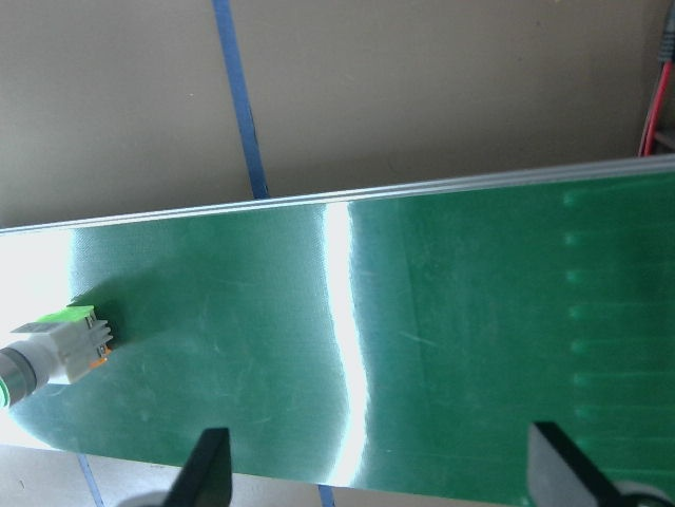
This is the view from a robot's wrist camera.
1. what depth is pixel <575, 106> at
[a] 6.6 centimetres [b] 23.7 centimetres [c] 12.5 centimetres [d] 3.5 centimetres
[b] 23.7 centimetres
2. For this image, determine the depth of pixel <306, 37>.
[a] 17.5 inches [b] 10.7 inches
[b] 10.7 inches
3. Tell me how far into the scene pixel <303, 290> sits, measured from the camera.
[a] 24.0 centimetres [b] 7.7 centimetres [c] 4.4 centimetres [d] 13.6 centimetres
[a] 24.0 centimetres
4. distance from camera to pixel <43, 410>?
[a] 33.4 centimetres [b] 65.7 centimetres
[a] 33.4 centimetres
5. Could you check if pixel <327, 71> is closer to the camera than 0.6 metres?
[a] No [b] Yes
[b] Yes
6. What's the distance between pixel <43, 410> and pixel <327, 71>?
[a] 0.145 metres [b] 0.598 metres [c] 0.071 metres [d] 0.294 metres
[d] 0.294 metres
